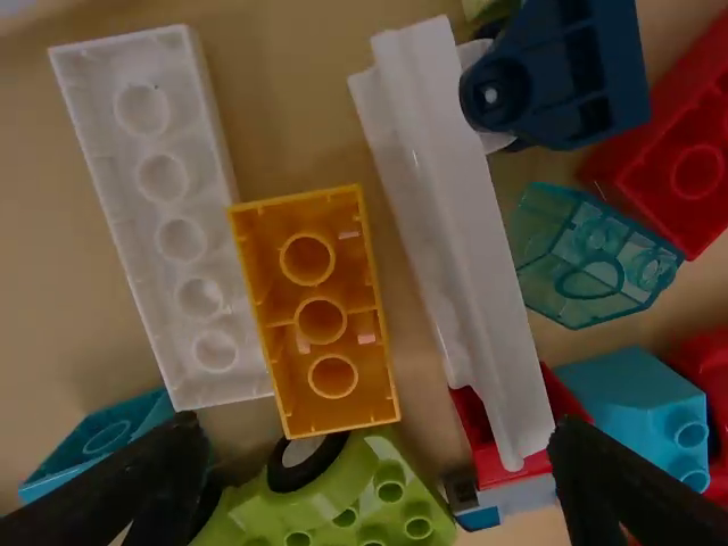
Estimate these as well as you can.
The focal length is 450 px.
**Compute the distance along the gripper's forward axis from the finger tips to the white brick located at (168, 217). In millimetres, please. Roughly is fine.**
38 mm

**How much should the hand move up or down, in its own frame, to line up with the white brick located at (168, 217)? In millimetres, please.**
37 mm up

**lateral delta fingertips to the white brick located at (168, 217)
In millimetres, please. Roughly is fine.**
53 mm left

